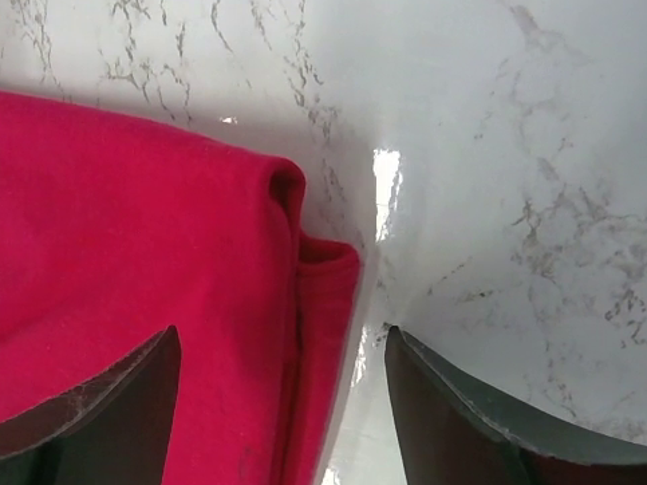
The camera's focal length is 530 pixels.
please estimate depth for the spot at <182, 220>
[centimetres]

16.4

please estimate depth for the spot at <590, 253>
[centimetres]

12.4

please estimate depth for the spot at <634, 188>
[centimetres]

11.7

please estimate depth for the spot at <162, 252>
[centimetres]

17.1

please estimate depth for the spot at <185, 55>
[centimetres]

17.2

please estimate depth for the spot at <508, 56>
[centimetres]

12.5

